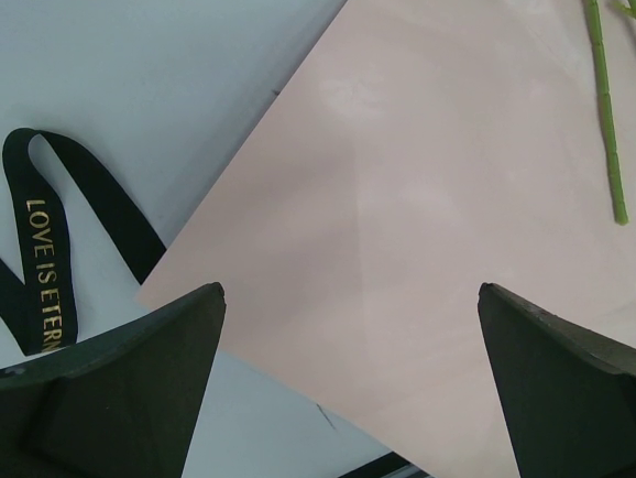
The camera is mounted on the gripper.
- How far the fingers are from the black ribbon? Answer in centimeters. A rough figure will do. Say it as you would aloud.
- twenty-one centimetres
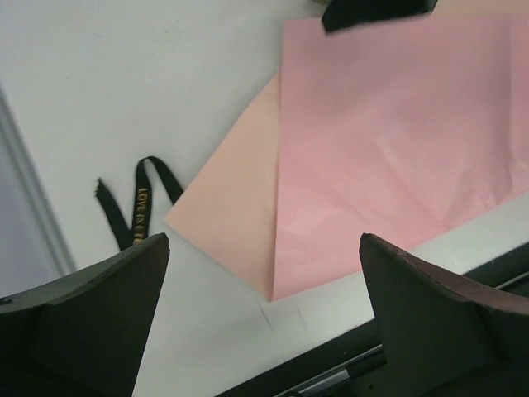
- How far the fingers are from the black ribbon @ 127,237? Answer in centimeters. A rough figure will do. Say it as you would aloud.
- thirty-four centimetres
